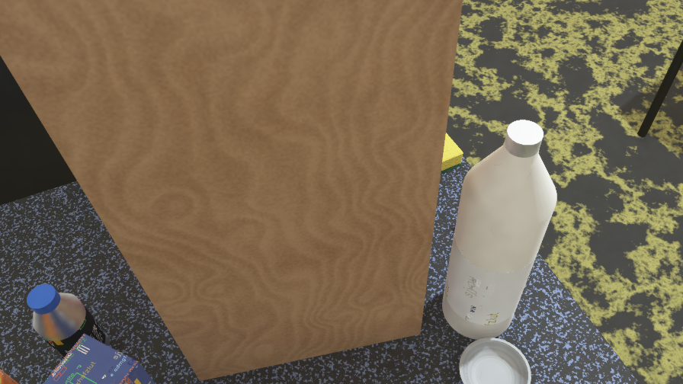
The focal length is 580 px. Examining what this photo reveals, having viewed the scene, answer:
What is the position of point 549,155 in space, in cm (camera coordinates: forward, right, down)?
(193.1, 68.9, -12.2)

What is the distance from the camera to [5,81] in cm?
89.0

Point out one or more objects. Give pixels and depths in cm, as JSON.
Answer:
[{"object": "bottle", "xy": [498, 234], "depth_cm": 54.4}]

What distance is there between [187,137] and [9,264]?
1.851 ft

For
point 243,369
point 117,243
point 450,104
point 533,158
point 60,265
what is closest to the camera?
point 117,243

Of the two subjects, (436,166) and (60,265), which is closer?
(436,166)

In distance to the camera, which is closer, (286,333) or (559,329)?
(286,333)

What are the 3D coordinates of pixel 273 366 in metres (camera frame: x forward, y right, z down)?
(0.701, -0.082, 0.210)

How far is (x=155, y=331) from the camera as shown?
0.74 meters

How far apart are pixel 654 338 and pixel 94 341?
4.714ft

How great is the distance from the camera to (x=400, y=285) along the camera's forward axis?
0.62m

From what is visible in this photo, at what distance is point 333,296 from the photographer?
0.61 metres

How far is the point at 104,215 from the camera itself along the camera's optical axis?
0.44m

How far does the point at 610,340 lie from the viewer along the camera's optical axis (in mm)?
1513

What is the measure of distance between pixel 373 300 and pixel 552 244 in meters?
1.23

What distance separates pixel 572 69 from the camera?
2.20 metres

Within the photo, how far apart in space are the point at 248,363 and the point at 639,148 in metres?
1.69

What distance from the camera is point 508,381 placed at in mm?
673
